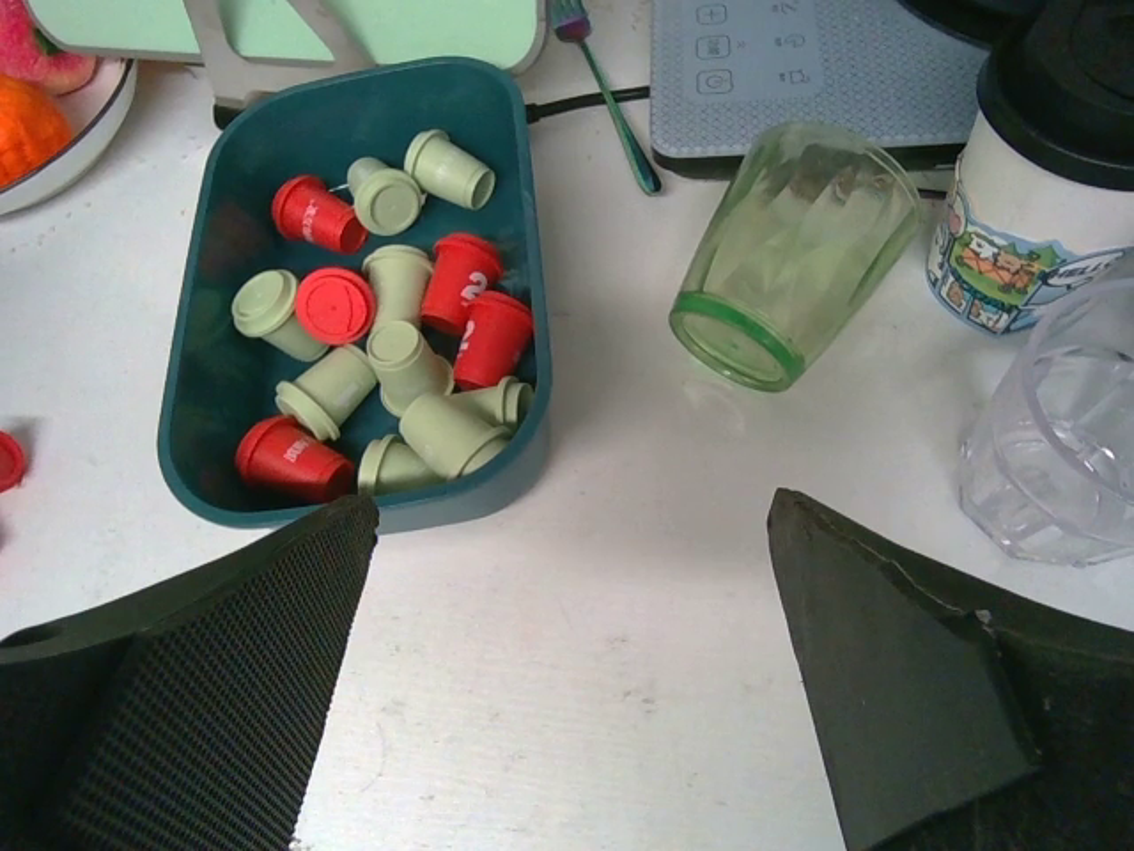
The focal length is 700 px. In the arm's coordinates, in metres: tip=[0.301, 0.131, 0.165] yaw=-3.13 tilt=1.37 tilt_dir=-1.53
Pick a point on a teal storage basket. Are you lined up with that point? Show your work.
Teal storage basket: at (312, 128)
Going straight down, the gripper lands at: (621, 648)
Offset right in the picture ≈ -0.151 m
Offset up in the picture ≈ 0.265 m
Picture right, in the arm's axes = (cos(yaw), sin(yaw)) = (cos(-3.13), sin(-3.13)) = (-1.000, -0.012)
Picture up, in the arm's axes = (-sin(yaw), cos(yaw)) = (0.012, -1.000)
Move = offset right × picture right + offset up × picture up = -0.151 × (-1.000, -0.012) + 0.265 × (0.012, -1.000) = (0.154, -0.263) m
Target = tip + move = (0.301, 0.131) + (0.154, -0.263) = (0.455, -0.132) m
Distance to move = √(0.154² + (-0.263)²) = 0.305 m
Lined up (within 0.02 m)? 0.305 ≥ 0.02, so no
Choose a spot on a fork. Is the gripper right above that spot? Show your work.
Fork: at (576, 31)
Going straight down, the gripper lands at: (621, 648)
Offset right in the picture ≈ -0.012 m
Offset up in the picture ≈ 0.376 m
Picture right, in the arm's axes = (cos(yaw), sin(yaw)) = (cos(-3.13), sin(-3.13)) = (-1.000, -0.012)
Picture up, in the arm's axes = (-sin(yaw), cos(yaw)) = (0.012, -1.000)
Move = offset right × picture right + offset up × picture up = -0.012 × (-1.000, -0.012) + 0.376 × (0.012, -1.000) = (0.017, -0.376) m
Target = tip + move = (0.301, 0.131) + (0.017, -0.376) = (0.318, -0.245) m
Distance to move = √(0.017² + (-0.376)²) = 0.376 m
Lined up (within 0.02 m)? 0.376 ≥ 0.02, so no
